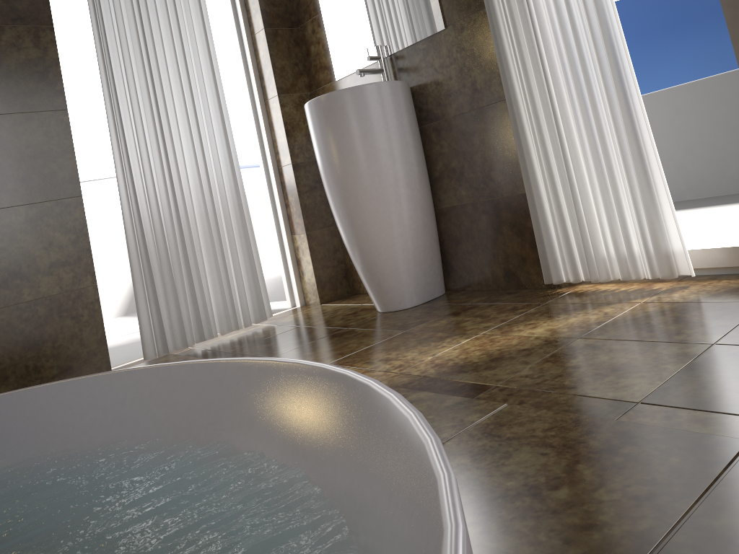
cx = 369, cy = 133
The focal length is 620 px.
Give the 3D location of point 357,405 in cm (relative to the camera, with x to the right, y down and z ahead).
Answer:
(-2, 38, 88)

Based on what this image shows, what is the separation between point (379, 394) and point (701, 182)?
4.17 meters

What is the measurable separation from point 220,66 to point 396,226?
1585 mm

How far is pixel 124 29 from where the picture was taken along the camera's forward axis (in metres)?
2.70

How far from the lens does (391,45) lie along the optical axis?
110 inches

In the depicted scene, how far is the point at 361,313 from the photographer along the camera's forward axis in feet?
8.53

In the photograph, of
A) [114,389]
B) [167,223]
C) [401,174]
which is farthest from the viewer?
[167,223]

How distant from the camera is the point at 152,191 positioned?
103 inches

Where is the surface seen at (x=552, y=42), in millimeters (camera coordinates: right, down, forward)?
(633, -314, 2157)

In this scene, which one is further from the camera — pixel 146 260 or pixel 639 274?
pixel 146 260

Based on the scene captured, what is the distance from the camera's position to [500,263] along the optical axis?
2.44 metres

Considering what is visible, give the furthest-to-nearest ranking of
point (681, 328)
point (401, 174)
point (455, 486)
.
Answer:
1. point (401, 174)
2. point (681, 328)
3. point (455, 486)

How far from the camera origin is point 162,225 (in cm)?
261

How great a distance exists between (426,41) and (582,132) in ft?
2.67

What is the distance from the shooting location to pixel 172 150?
272 cm

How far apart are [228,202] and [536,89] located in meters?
1.49

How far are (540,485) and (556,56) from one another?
1.68 metres

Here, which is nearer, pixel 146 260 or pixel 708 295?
pixel 708 295

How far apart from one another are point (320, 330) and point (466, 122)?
1.00 metres

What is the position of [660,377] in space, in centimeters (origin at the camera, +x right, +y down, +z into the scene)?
(57, 48, 122)

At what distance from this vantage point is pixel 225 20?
342cm

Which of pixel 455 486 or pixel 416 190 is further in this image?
pixel 416 190

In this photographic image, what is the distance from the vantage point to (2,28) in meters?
2.45
